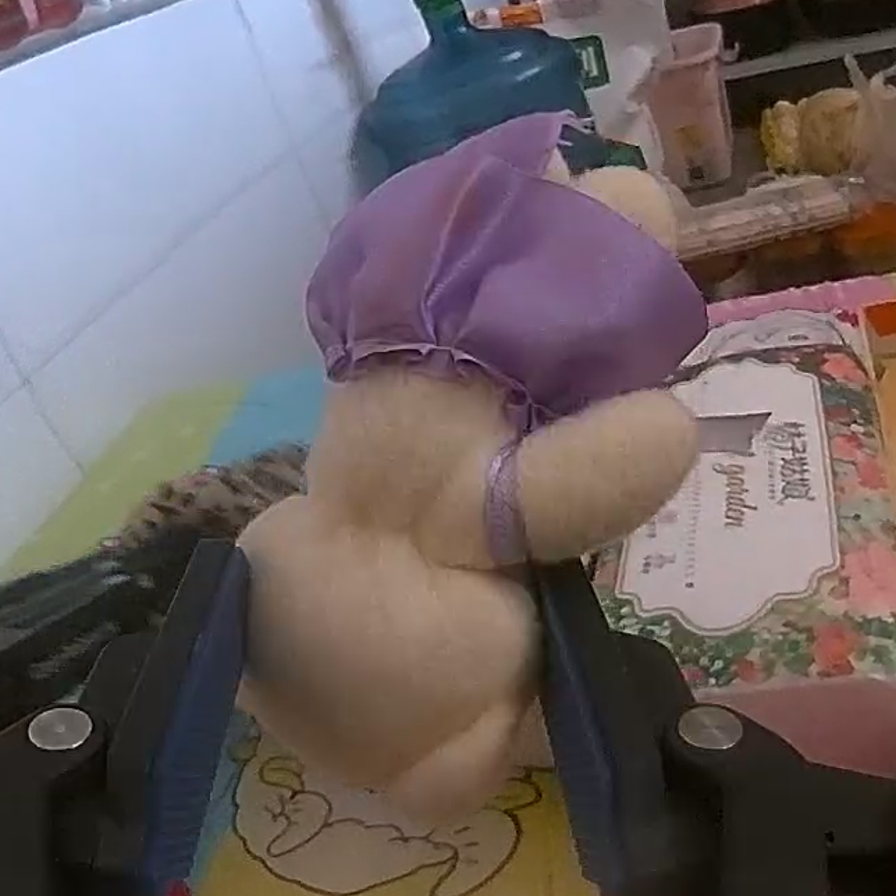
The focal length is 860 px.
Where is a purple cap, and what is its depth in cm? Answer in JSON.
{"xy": [494, 280], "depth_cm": 11.4}
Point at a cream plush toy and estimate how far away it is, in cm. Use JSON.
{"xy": [412, 573], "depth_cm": 10.5}
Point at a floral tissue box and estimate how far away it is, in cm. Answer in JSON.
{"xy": [761, 502], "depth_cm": 20.5}
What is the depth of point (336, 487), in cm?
11.6
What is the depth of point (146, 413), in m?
0.58
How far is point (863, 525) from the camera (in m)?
0.19
